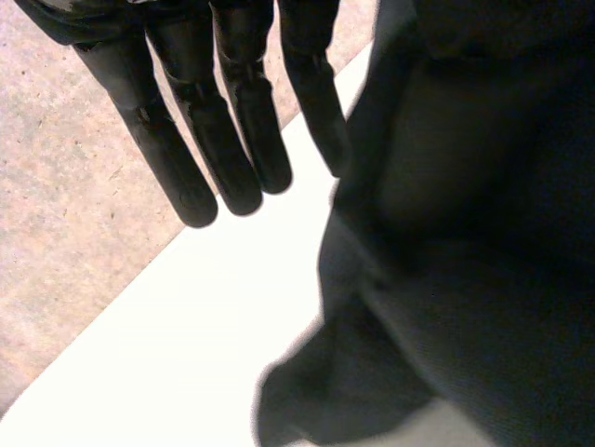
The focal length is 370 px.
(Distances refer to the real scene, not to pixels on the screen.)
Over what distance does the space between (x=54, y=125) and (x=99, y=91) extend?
0.081 metres

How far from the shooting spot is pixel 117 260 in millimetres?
606

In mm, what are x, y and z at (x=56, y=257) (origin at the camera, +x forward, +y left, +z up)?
(564, 377, -48)

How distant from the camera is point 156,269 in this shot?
0.600 metres

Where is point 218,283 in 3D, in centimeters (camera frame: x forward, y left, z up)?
(48.2, 10.6, -7.5)

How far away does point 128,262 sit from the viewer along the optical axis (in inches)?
24.21

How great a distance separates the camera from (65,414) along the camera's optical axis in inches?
18.55

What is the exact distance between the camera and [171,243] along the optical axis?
2.085 feet

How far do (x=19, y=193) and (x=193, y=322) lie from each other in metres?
0.331

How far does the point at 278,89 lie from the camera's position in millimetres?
672

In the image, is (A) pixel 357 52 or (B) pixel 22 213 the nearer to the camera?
(B) pixel 22 213

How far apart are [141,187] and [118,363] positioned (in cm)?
27.4

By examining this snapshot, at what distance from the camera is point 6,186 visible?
518 millimetres

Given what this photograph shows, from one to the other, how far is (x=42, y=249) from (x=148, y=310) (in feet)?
0.641

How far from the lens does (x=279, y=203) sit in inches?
21.19

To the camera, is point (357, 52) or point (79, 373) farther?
point (357, 52)

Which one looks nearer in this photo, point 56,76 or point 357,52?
point 56,76

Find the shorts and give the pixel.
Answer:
(464, 280)
